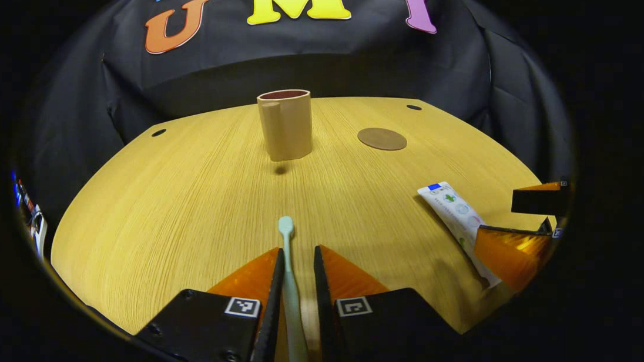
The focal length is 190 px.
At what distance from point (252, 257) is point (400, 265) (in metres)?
0.121

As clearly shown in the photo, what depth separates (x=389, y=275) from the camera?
123 mm

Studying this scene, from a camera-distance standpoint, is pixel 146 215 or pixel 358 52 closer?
pixel 146 215

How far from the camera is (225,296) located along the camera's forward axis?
0.208 ft

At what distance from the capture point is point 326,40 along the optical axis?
387mm

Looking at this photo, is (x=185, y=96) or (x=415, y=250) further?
(x=185, y=96)

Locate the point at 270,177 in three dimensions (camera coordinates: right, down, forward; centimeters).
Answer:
(-6.1, -0.5, 21.5)

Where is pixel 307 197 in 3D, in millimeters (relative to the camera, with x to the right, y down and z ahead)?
(-15, 20, 191)

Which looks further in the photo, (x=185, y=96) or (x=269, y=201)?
(x=185, y=96)

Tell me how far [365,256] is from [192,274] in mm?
147

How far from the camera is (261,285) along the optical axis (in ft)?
0.282

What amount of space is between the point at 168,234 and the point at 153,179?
0.142 meters

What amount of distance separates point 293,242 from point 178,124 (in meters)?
0.511

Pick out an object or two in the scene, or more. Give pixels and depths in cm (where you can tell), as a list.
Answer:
- beige cup (285,124): 20.8 cm
- toothpaste tube (456,212)
- wooden table (174,207): 16.6 cm
- round brown coaster (382,138): 29.4 cm
- pale green toothbrush (289,265): 12.7 cm

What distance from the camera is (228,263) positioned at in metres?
0.125

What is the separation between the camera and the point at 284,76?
44.5cm

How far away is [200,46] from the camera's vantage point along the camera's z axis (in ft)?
1.029

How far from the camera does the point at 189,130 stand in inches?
13.74
